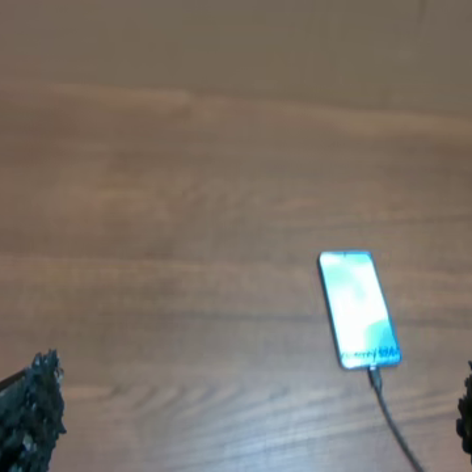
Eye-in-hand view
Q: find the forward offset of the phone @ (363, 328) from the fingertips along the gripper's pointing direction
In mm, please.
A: 347 mm or so.
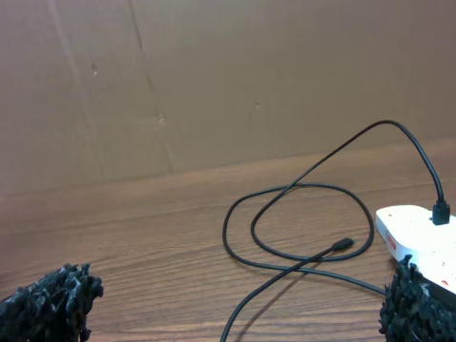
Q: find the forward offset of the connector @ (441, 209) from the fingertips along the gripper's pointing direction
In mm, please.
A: 170 mm or so.
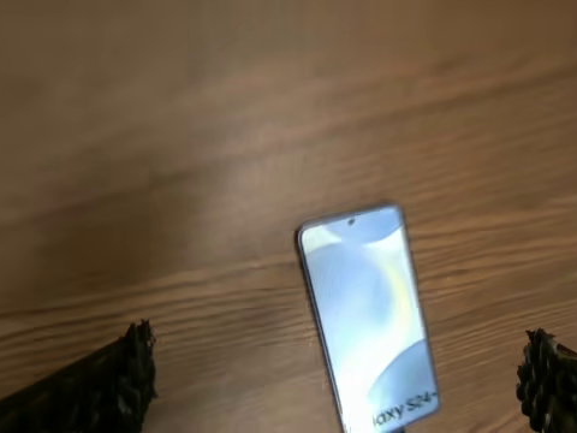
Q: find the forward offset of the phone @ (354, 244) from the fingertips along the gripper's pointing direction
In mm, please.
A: 156 mm or so.
